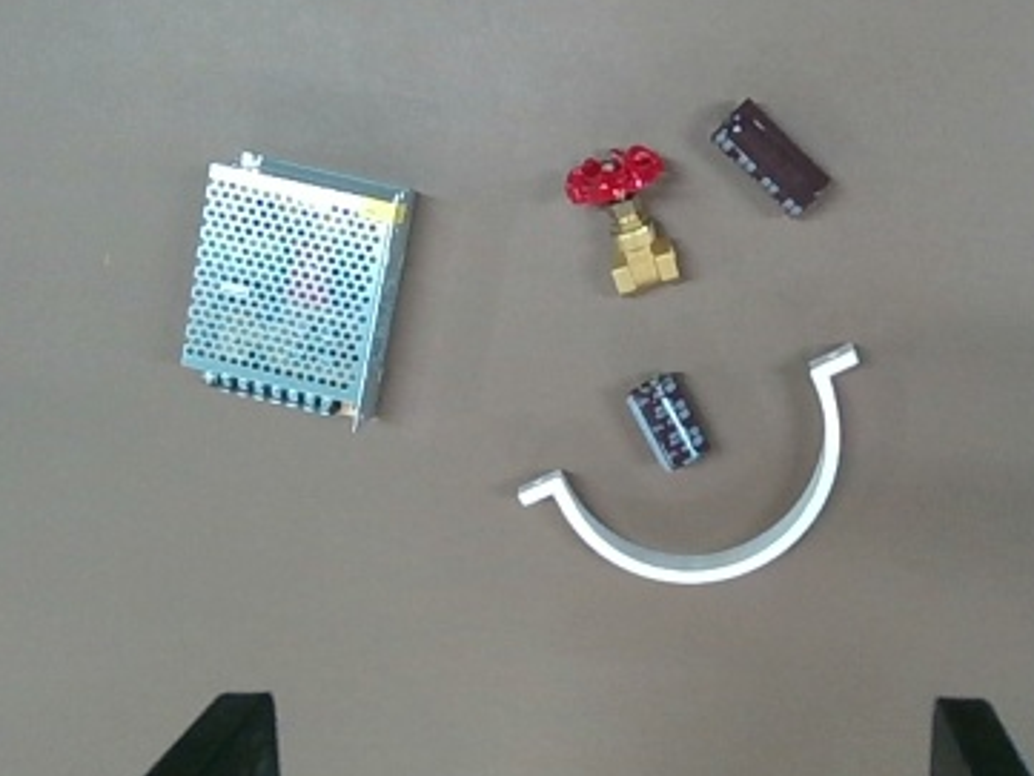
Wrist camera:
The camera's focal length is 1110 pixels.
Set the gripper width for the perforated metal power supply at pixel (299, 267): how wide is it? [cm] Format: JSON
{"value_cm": 10.5}

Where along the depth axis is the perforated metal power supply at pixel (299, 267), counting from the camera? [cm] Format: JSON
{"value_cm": 58.0}

